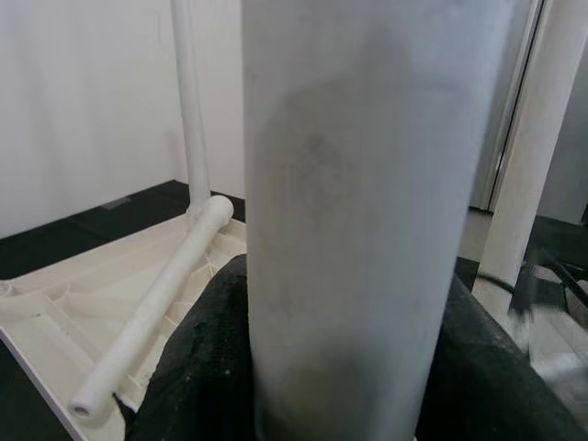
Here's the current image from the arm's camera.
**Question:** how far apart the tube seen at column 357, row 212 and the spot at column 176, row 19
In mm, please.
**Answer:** 583 mm

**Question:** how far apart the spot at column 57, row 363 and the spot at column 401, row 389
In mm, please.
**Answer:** 456 mm

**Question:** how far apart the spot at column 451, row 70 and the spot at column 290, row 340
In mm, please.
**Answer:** 47 mm

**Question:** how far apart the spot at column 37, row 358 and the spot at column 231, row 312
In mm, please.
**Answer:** 455 mm

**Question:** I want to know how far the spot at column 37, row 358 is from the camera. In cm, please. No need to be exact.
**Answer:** 40 cm

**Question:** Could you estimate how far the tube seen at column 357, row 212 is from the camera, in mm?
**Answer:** 60 mm

